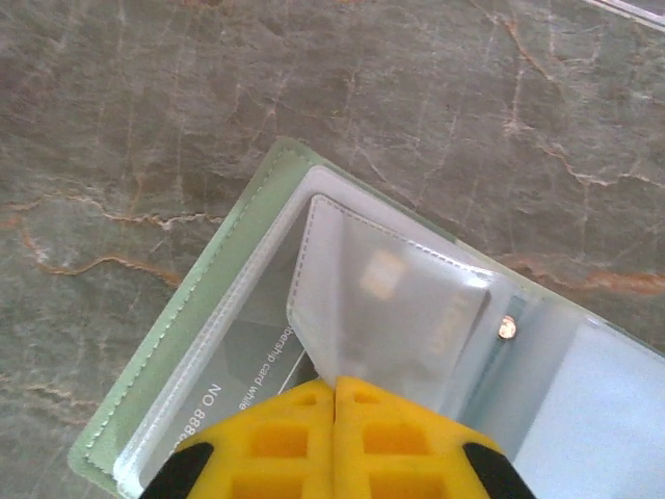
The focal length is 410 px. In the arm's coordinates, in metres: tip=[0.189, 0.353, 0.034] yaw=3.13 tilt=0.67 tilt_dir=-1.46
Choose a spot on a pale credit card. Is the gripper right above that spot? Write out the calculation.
Pale credit card: at (410, 303)
Going straight down, the gripper lands at: (344, 388)
Error right in the image ≈ 0.018 m
Error up in the image ≈ 0.022 m
Image right, in the arm's axes = (cos(yaw), sin(yaw)) = (cos(3.13), sin(3.13)) = (-1.000, 0.012)
Image up, in the arm's axes = (-sin(yaw), cos(yaw)) = (-0.012, -1.000)
Move = error right × image right + error up × image up = 0.018 × (-1.000, 0.012) + 0.022 × (-0.012, -1.000) = (-0.018, -0.022) m
Goal = tip + move = (0.189, 0.353) + (-0.018, -0.022) = (0.171, 0.331) m
Distance to move = √((-0.018)² + (-0.022)²) = 0.028 m
Lined up (within 0.02 m)? 0.028 ≥ 0.02, so no
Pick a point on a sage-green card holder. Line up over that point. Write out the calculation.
Sage-green card holder: at (157, 343)
Going straight down, the gripper lands at: (344, 388)
Error right in the image ≈ -0.053 m
Error up in the image ≈ 0.012 m
Image right, in the arm's axes = (cos(yaw), sin(yaw)) = (cos(3.13), sin(3.13)) = (-1.000, 0.012)
Image up, in the arm's axes = (-sin(yaw), cos(yaw)) = (-0.012, -1.000)
Move = error right × image right + error up × image up = -0.053 × (-1.000, 0.012) + 0.012 × (-0.012, -1.000) = (0.053, -0.013) m
Goal = tip + move = (0.189, 0.353) + (0.053, -0.013) = (0.242, 0.340) m
Distance to move = √(0.053² + (-0.013)²) = 0.055 m
Lined up to begin with (within 0.02 m)? 0.055 ≥ 0.02, so no
